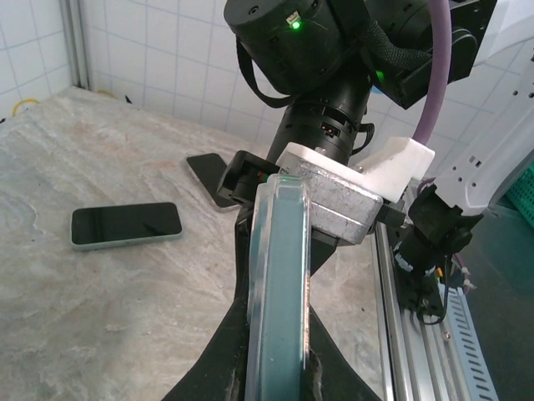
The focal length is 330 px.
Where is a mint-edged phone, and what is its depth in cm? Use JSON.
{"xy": [126, 225], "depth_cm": 46.6}
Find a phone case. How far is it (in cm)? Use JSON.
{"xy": [279, 276], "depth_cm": 6.8}
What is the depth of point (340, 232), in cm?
14.1
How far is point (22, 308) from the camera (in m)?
0.359
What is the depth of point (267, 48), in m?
0.187
